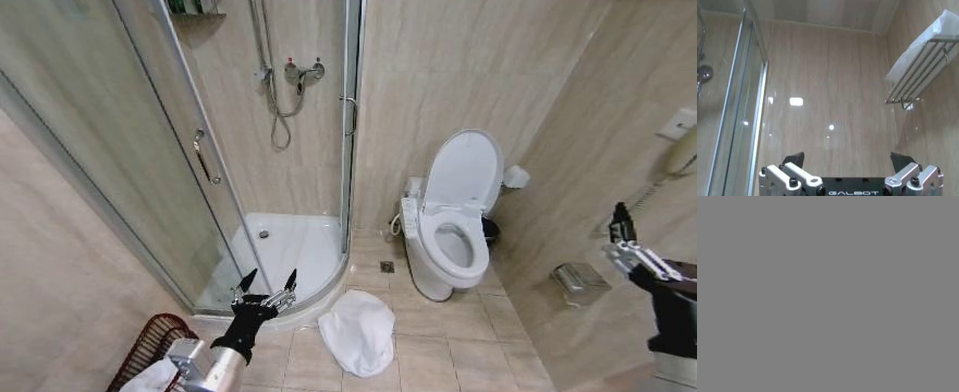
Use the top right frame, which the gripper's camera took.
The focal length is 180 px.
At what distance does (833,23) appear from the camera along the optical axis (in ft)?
5.430

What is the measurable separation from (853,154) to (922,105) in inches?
22.04

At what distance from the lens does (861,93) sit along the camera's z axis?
1540 millimetres

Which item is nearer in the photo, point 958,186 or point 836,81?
point 958,186

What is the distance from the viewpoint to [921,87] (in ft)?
3.636

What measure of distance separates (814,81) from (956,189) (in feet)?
3.584

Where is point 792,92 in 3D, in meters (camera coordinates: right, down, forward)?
(-0.289, -0.033, 1.465)

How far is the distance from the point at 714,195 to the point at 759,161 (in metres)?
0.474

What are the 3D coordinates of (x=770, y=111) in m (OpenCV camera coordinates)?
(-0.439, 0.077, 1.399)

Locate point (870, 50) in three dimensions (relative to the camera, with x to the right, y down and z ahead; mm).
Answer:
(404, -338, 1687)

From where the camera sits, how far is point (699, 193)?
119.0 centimetres

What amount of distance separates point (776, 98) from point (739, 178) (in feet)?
1.696

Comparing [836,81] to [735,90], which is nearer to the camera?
[735,90]

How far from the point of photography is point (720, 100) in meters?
1.373

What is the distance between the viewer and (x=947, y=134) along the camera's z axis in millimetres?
922

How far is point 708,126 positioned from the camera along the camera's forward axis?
4.312 ft

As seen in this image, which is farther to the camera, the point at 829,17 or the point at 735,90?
the point at 829,17

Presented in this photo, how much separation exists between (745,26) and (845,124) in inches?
34.09

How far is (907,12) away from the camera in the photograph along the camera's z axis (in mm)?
1340

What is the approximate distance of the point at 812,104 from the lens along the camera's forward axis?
145.6 centimetres

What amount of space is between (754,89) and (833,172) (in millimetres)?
721
